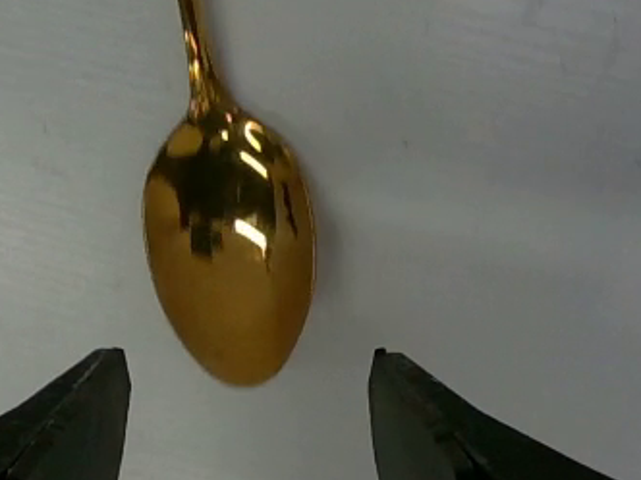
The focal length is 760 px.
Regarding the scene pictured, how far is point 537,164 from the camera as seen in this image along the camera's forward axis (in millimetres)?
192

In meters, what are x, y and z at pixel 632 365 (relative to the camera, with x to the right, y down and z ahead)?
(0.084, 0.034, 0.214)

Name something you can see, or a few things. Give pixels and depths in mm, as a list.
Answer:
- gold spoon (228,266): 177 mm

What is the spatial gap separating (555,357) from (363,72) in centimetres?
9.4

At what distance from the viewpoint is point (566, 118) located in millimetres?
187

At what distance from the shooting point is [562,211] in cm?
19.6

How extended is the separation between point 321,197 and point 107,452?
3.56 inches

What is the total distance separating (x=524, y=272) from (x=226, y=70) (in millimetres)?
92

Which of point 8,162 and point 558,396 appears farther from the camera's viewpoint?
point 558,396

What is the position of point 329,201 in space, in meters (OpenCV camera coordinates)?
(0.002, -0.010, 0.194)

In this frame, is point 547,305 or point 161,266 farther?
point 547,305

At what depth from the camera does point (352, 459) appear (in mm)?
226

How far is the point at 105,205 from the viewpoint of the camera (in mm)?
194

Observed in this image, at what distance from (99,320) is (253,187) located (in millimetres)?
66

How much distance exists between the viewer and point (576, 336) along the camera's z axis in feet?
0.689

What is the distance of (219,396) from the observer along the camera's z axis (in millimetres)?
217

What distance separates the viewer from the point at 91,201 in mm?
193
